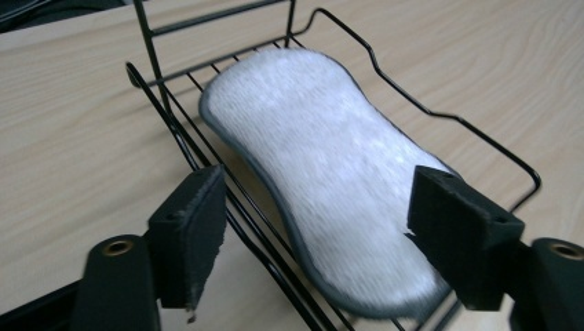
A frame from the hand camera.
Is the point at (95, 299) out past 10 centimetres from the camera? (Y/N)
N
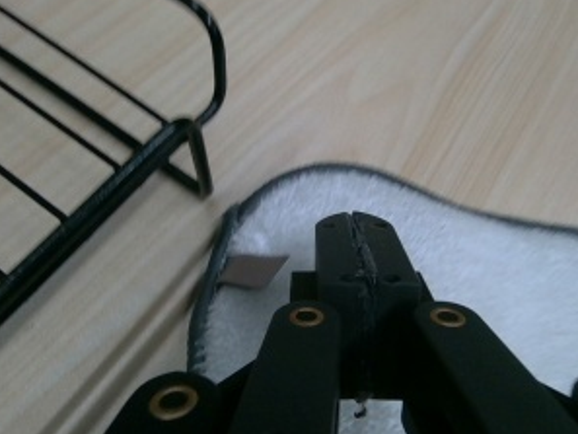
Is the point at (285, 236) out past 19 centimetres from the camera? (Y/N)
N
